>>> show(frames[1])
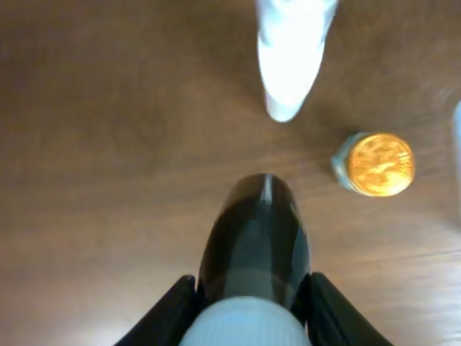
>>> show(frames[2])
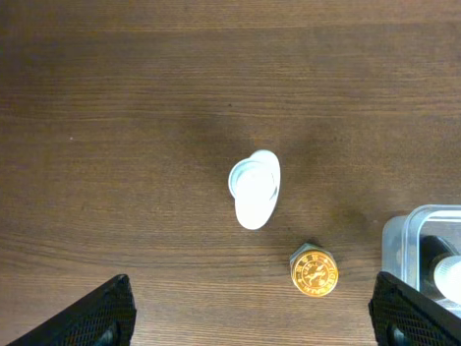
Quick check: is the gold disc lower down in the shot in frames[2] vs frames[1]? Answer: yes
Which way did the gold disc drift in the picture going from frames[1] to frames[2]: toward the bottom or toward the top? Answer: toward the bottom
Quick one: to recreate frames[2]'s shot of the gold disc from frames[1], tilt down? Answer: no
